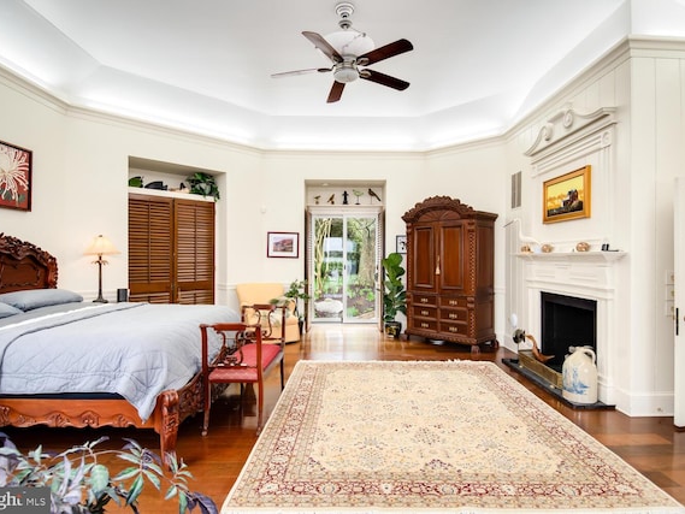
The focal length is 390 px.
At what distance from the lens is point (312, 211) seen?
7.35 metres

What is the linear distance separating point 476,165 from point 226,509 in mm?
5470

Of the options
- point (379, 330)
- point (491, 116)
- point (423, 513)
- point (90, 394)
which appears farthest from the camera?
point (379, 330)

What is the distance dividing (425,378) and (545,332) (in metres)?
1.54

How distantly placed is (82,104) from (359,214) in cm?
439

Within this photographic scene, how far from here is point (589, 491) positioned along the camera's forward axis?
83.3 inches

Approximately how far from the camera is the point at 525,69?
4504 mm

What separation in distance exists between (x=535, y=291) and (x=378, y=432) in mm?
2707

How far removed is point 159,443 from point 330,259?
5004 mm

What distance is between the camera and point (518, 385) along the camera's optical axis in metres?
3.84

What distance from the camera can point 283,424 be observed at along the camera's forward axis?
9.96ft

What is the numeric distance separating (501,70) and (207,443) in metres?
4.82

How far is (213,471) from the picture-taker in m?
2.43

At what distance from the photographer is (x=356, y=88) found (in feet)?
17.0

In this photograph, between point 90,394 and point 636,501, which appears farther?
point 90,394

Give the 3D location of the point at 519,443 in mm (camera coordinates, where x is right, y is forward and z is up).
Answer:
(1203, 2644, -1267)

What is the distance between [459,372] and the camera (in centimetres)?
430

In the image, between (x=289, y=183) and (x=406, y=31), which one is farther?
(x=289, y=183)

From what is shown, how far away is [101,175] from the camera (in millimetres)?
5056

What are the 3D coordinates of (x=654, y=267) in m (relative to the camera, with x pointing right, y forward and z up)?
(2.56, 3.17, -0.09)

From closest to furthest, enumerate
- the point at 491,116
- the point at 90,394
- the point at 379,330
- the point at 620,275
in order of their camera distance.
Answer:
the point at 90,394 < the point at 620,275 < the point at 491,116 < the point at 379,330

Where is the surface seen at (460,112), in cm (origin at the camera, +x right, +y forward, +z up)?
(174, 576, 213)

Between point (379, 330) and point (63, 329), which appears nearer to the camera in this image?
point (63, 329)
